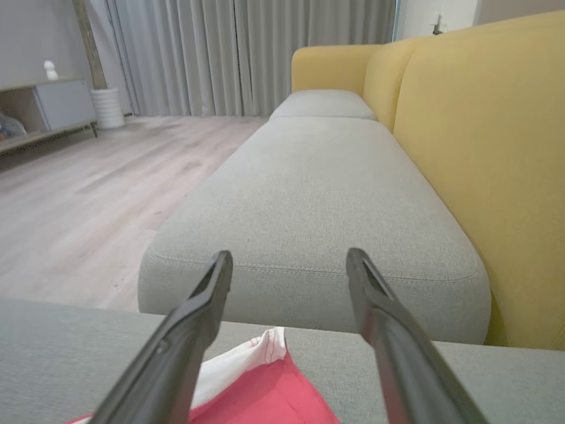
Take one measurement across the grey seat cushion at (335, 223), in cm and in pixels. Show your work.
Physical size: about 51.6 cm
Opposite edges: (176, 209), (465, 235)
Size in the image = sqrt((465 - 176)^2 + (235 - 209)^2) = 290 px
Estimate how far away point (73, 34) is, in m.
2.526
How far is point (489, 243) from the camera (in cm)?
48.3
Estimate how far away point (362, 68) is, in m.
2.210
